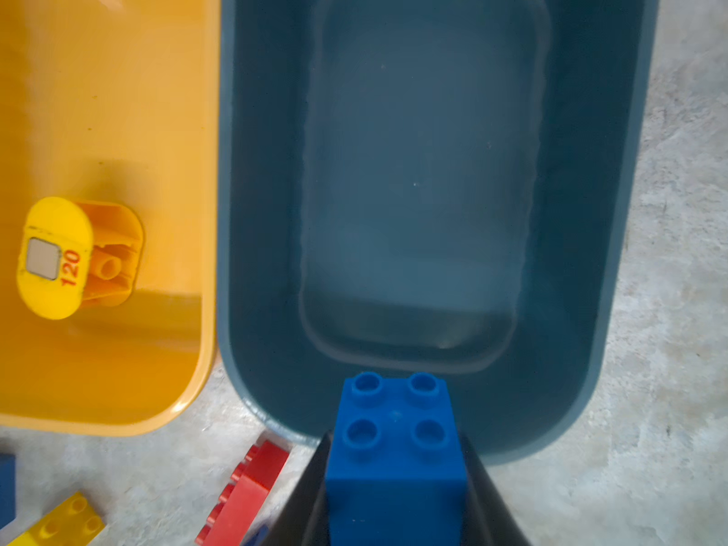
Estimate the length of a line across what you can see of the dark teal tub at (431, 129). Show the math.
Real span ≈ 16.2 cm
Edge pixels: (219, 224), (623, 231)
Span in the image = √((623 - 219)² + (231 - 224)²) = 404 px
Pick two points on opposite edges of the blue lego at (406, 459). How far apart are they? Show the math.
Real span ≈ 3.1 cm
Edge pixels: (328, 459), (462, 459)
Span in the image = 462 - 328 = 134 px
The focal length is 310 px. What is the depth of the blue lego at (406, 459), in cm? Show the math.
Depth = focal length · real span / span in the image = 310 · 3.1 / 134 = 7.2 cm
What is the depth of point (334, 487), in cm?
6.6
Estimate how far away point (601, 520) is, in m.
0.21
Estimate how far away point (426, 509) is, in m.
0.07
